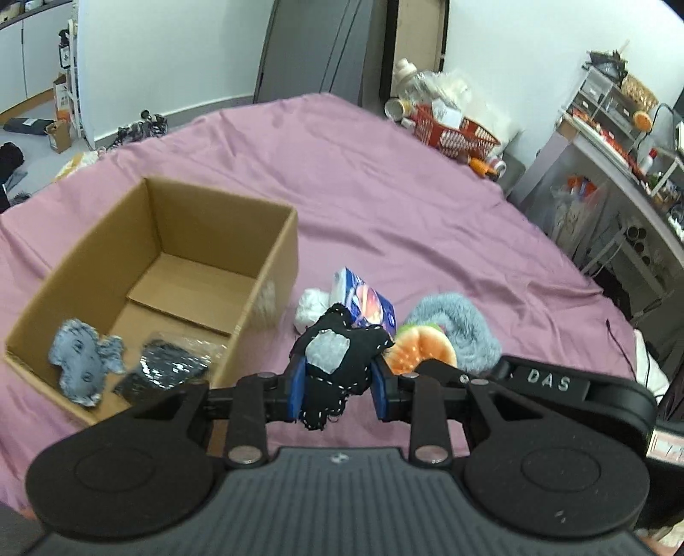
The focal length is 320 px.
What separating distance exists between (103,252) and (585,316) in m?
0.64

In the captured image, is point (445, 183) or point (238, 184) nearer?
point (238, 184)

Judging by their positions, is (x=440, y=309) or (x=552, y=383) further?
(x=440, y=309)

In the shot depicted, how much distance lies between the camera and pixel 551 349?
1.100 ft

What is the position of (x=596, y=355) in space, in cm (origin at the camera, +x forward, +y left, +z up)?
(36.4, -40.0, -10.9)

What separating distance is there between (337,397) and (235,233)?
17.9 centimetres

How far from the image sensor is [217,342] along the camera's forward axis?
0.24m

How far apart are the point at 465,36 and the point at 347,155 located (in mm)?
774

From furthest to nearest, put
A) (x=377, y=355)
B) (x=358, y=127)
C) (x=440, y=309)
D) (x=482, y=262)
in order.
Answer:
(x=358, y=127) > (x=482, y=262) > (x=440, y=309) > (x=377, y=355)

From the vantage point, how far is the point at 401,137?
57.6 centimetres

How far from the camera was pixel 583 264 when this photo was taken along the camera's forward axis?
0.75m

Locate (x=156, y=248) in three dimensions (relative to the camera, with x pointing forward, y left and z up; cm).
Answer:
(28.1, 18.3, 3.7)

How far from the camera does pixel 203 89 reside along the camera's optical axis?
1.20 meters

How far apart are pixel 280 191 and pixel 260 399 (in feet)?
1.10

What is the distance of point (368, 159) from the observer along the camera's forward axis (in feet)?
1.62

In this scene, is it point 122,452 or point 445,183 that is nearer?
point 122,452

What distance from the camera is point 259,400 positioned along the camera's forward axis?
0.08m

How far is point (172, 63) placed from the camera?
3.171ft

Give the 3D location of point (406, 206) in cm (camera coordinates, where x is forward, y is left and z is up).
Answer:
(43.6, -9.6, 11.2)

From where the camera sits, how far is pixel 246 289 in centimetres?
28.1

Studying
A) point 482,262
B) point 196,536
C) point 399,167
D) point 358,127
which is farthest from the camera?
point 358,127

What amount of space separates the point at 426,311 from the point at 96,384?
0.27 meters

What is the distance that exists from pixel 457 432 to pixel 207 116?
1.928 feet
